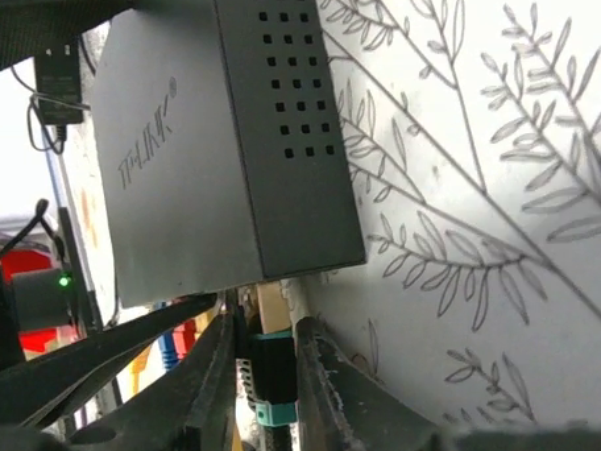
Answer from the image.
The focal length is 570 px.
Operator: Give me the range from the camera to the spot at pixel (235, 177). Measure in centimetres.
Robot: From the viewpoint of this photo, the spot at pixel (235, 177) is 12.3 cm away.
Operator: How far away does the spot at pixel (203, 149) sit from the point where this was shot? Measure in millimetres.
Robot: The spot at pixel (203, 149) has a depth from the camera of 138 mm.
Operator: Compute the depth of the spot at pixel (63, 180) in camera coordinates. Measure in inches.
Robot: Seen from the camera, the spot at pixel (63, 180) lies at a depth of 24.3 in.
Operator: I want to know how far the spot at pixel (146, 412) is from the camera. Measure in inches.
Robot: The spot at pixel (146, 412) is at a depth of 3.2 in.
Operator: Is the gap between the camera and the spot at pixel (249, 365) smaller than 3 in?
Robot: No
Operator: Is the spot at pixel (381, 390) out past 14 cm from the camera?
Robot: No
